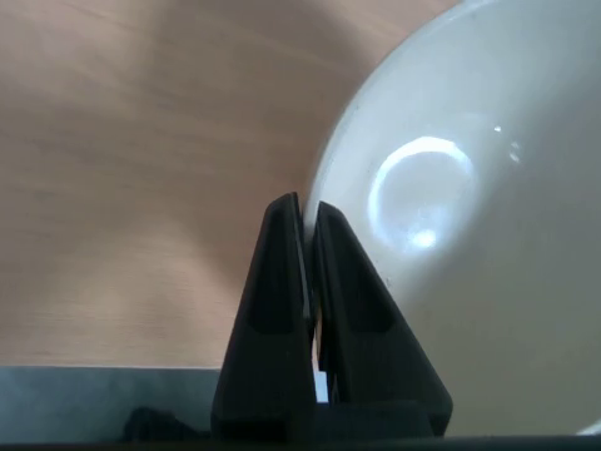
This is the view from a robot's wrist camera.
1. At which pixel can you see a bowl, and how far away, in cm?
501,238, 17 centimeters
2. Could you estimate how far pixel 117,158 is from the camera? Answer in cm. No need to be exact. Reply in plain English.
Maybe 14 centimeters.
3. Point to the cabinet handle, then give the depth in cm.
No cabinet handle in view, so I can't say.
